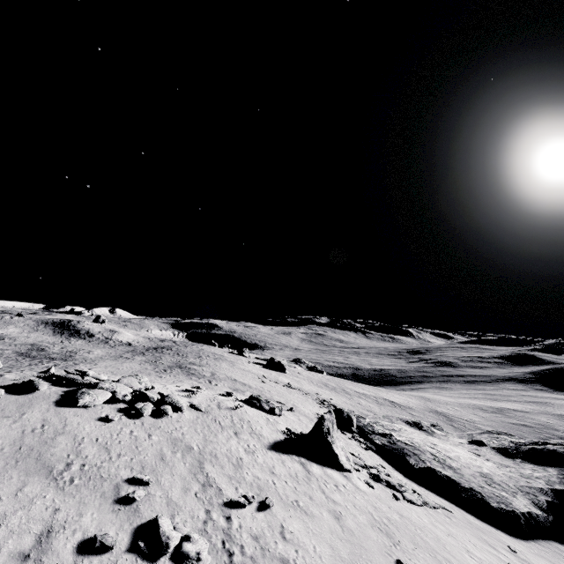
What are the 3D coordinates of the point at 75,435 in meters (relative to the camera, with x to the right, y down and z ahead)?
(-8.56, 6.37, 11.68)

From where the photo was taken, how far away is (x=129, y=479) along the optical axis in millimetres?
10609

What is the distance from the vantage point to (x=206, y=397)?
2214 centimetres

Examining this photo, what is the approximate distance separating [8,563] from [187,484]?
5.53 metres

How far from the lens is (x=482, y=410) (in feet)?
215

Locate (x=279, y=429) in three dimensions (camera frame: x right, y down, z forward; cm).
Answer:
(-16, 1066, 2036)

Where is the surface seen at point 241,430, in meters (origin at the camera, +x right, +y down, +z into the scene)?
(-2.58, 9.36, 17.78)

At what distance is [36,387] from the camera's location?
1352 centimetres

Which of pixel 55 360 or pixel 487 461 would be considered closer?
pixel 487 461

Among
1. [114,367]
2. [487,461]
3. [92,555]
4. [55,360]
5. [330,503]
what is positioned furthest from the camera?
[55,360]

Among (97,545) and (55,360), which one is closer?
(97,545)

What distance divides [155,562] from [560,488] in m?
34.0

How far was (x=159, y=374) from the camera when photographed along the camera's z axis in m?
34.3

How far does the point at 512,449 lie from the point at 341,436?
2275cm

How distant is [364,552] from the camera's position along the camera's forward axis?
11062 mm

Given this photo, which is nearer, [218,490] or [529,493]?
[218,490]

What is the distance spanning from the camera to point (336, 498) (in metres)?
14.1

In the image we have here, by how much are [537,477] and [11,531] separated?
38.3 m

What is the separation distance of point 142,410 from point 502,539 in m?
23.4

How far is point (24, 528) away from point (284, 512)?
8742 millimetres

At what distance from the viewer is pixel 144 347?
6512 centimetres

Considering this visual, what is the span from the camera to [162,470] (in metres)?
11.7

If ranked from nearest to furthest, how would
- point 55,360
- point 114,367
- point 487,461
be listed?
point 487,461 → point 114,367 → point 55,360
